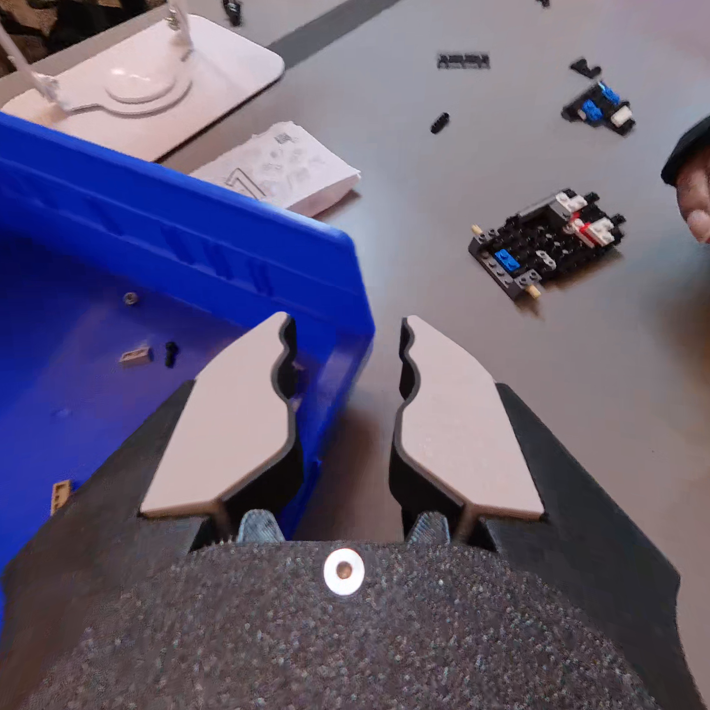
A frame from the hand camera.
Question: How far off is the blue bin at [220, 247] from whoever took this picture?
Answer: about 0.144 meters

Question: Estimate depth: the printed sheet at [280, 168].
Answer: about 0.251 meters

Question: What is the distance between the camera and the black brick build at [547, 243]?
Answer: about 0.231 meters

